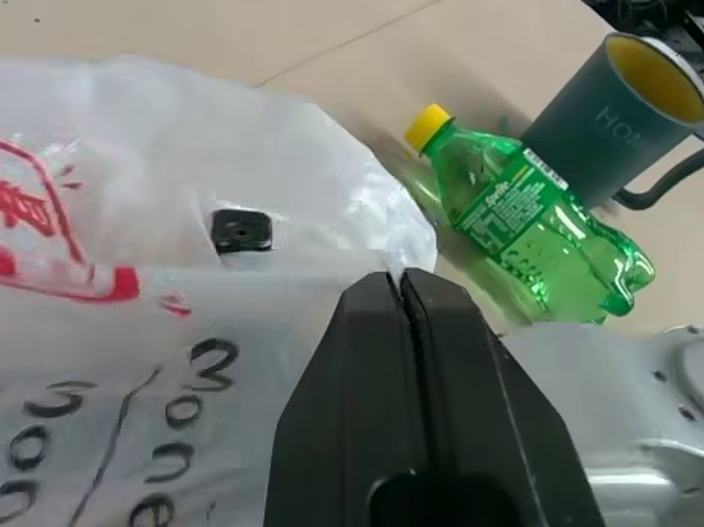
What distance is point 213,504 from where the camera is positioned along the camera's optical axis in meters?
0.092

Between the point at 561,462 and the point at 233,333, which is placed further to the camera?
the point at 233,333

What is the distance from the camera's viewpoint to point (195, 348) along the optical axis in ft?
0.345

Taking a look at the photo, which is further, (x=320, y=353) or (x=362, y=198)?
(x=362, y=198)

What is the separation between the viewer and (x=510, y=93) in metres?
0.447

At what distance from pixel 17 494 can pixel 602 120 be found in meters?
0.339

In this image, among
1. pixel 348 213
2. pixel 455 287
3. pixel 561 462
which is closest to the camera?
pixel 561 462

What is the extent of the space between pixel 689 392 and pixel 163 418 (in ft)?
0.477

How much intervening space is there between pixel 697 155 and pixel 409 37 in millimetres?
202

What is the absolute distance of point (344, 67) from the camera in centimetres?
38.1

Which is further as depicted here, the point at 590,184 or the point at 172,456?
the point at 590,184

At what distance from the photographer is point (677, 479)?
0.164 meters

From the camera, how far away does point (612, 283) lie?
12.36 inches

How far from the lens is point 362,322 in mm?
78

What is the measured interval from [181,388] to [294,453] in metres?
0.043

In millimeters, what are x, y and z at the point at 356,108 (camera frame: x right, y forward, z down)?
(3, 365, -93)

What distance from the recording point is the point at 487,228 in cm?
32.4

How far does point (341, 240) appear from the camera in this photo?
0.132 m

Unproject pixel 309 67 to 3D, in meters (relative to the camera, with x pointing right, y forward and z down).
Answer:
(-0.026, 0.369, -0.120)

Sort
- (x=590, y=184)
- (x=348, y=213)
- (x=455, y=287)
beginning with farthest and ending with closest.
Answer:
(x=590, y=184) > (x=348, y=213) > (x=455, y=287)

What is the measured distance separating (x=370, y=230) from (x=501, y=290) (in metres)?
0.213

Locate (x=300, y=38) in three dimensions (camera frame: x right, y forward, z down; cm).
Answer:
(-3.2, 37.8, -14.1)

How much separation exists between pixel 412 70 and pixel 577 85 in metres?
0.108
